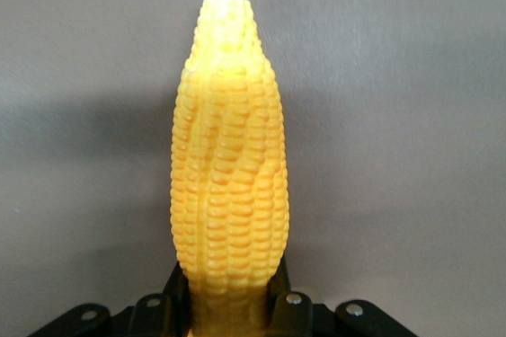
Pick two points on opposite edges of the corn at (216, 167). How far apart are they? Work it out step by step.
Actual size ≈ 4.2 cm
Opposite edges: (172, 167), (286, 167)
Size in pixels = 286 - 172 = 114 px
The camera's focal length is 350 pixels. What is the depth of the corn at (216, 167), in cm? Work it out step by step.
Depth = focal length · actual size / size in pixels = 350 · 4.2 / 114 = 12.9 cm
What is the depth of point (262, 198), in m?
0.124
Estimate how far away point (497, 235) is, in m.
0.169
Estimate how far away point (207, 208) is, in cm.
12.2
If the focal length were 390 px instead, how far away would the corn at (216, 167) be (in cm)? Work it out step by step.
Depth = focal length · actual size / size in pixels = 390 · 4.2 / 114 = 14.4 cm
